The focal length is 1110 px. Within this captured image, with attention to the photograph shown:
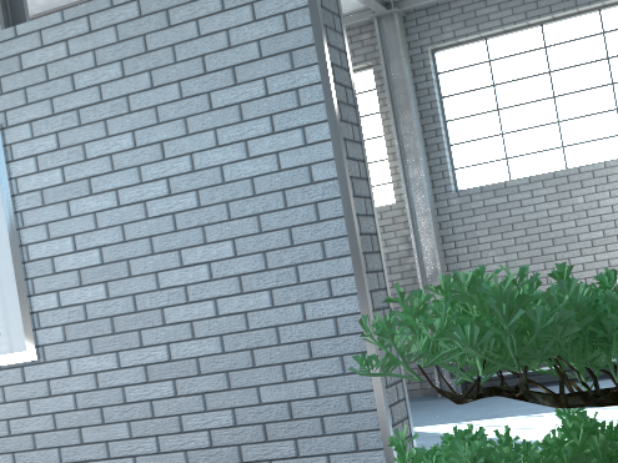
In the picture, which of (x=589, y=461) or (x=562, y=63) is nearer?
(x=589, y=461)

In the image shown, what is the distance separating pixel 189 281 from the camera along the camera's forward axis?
14.2ft

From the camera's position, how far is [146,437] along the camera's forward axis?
4.39 m

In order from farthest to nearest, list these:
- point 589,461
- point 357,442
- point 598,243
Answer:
point 598,243 → point 357,442 → point 589,461

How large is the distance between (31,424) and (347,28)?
793 cm

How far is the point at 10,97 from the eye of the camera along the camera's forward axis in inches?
181

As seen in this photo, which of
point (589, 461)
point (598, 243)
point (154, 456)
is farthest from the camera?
point (598, 243)

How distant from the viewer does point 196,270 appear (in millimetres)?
4311

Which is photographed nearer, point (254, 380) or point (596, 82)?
point (254, 380)

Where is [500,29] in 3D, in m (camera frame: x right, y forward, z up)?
(1.87, 11.27, 1.99)

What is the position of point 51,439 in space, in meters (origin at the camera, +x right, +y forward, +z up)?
(-1.08, 4.54, -0.87)

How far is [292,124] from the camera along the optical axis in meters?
4.17

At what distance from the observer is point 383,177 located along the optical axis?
1184 centimetres

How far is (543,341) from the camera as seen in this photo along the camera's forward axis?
28.6 inches

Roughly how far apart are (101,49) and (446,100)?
24.7ft

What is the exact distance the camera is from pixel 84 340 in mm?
4486

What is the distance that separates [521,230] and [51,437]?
7.38m

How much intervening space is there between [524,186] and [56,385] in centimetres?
742

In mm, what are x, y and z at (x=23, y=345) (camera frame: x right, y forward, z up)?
(-1204, 4570, -478)

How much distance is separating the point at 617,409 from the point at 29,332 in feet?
17.0

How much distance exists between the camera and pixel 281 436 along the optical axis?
4189 mm

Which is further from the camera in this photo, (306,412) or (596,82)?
(596,82)

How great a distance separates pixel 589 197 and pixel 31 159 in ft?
24.4
